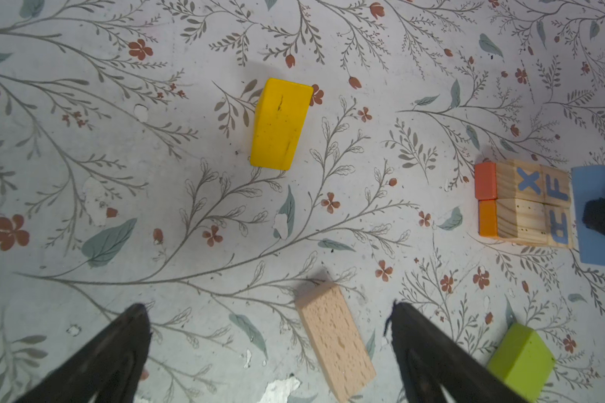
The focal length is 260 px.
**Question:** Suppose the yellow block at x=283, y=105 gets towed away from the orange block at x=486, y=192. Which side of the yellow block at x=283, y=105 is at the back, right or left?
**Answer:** Right

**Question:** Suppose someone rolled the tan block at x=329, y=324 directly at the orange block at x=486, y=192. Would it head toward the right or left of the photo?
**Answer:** Right

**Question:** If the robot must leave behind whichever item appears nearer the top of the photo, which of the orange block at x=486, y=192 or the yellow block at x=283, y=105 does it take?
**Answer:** The orange block

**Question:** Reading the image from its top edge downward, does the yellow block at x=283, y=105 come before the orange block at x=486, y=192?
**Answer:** Yes

